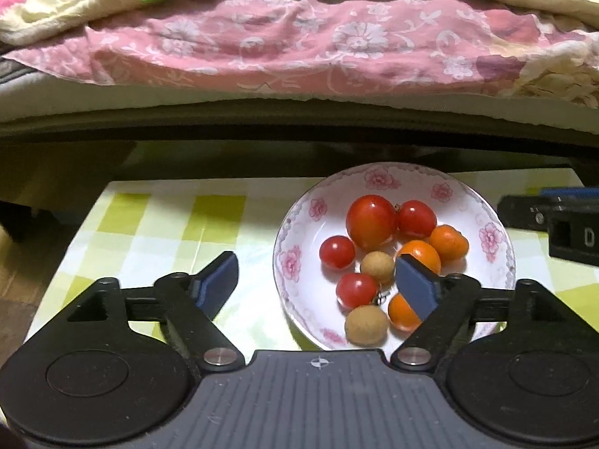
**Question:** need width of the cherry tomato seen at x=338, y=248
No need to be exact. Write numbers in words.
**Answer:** Three centimetres

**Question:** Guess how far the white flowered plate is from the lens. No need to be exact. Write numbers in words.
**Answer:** Twenty-three centimetres

